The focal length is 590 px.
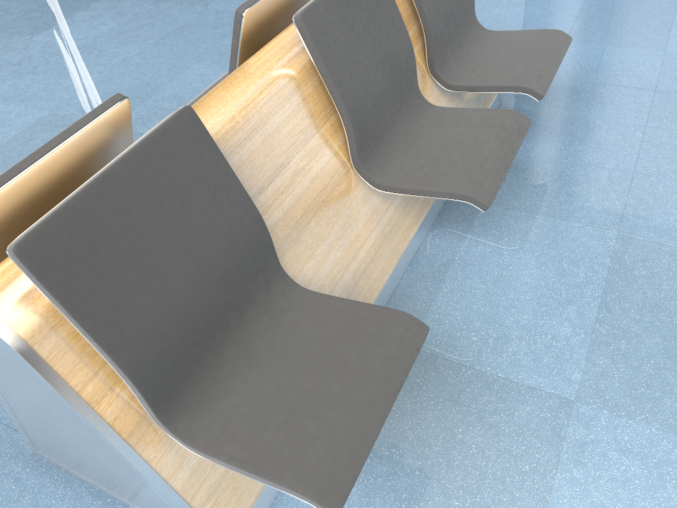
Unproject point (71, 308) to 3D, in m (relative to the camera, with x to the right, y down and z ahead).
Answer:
(-0.47, 0.10, 1.04)

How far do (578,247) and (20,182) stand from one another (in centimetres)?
173

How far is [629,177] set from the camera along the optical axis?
7.55 feet

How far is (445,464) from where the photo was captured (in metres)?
1.55

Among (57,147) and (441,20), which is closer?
(57,147)

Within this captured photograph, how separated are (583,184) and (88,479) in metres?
2.00

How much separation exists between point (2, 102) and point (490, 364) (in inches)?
125

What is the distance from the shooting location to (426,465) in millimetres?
1551

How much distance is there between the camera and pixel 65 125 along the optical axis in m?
3.14

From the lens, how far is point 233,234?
1.34 m

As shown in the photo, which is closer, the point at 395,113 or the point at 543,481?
the point at 543,481

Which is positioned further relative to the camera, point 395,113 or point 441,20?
point 441,20

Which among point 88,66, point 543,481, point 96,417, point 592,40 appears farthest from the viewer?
point 88,66

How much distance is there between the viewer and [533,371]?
67.8 inches

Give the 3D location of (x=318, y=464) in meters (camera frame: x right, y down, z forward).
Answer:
(-0.04, 0.41, 1.15)

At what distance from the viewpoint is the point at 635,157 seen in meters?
2.39

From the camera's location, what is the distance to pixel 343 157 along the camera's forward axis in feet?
5.91

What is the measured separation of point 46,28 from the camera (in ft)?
13.8

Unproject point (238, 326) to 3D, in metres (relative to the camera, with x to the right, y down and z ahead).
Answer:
(-0.24, 0.17, 1.40)

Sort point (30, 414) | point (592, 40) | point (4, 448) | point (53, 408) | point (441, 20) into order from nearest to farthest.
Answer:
point (53, 408)
point (30, 414)
point (4, 448)
point (441, 20)
point (592, 40)

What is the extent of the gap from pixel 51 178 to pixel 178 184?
27 centimetres

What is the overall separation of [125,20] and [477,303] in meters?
3.49

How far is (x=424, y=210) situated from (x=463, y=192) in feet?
1.61
